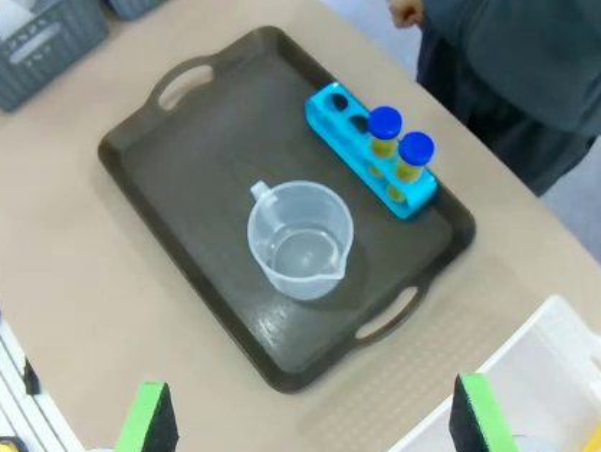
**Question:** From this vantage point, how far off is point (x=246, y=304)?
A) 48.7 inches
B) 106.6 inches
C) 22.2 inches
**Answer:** C

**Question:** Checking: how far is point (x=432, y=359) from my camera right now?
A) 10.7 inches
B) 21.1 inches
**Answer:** B

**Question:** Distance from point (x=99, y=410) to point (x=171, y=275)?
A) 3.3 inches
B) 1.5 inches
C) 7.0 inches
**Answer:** C

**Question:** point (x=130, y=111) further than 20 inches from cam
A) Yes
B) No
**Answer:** A

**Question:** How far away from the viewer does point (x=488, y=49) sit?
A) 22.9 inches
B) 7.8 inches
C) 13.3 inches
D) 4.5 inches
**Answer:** A

